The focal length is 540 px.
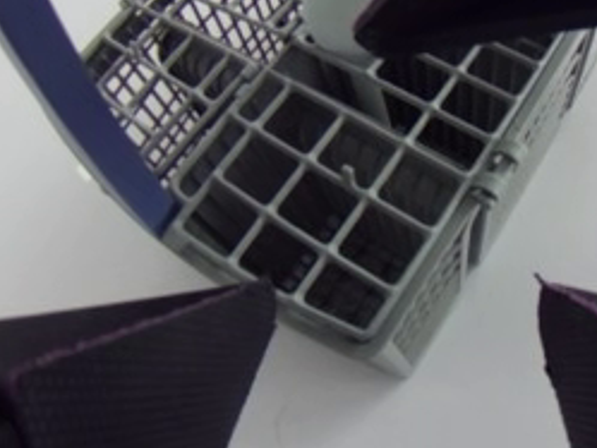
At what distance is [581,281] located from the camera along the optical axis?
8.82 inches

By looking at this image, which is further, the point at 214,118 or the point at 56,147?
the point at 56,147

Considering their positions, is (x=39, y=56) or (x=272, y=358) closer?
(x=39, y=56)

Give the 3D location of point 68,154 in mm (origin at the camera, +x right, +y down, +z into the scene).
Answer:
(-151, -40, 330)

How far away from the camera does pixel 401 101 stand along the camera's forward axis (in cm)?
14.2

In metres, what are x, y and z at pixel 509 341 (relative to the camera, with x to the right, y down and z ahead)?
(0.091, 0.054, 0.224)

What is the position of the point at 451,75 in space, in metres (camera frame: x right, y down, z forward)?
(0.041, -0.041, 0.140)

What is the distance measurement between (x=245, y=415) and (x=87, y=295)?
0.371 ft

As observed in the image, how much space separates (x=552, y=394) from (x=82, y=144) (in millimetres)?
206

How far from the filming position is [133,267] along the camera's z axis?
287mm

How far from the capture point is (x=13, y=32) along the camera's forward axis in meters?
0.081

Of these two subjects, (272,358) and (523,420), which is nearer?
(523,420)

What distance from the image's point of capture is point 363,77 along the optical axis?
146 mm

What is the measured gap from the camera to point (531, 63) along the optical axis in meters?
0.137

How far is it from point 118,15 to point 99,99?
0.323 ft

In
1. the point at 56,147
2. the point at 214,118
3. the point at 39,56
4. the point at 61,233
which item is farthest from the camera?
the point at 56,147

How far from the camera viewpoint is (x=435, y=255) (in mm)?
127

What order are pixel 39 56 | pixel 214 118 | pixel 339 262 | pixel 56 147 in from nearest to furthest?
pixel 39 56 < pixel 339 262 < pixel 214 118 < pixel 56 147

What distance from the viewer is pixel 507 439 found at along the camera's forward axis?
0.210 metres

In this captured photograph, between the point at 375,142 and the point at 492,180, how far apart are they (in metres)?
0.033

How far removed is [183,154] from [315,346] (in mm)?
128

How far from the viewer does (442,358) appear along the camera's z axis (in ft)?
0.754

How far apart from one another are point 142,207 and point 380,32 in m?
0.072
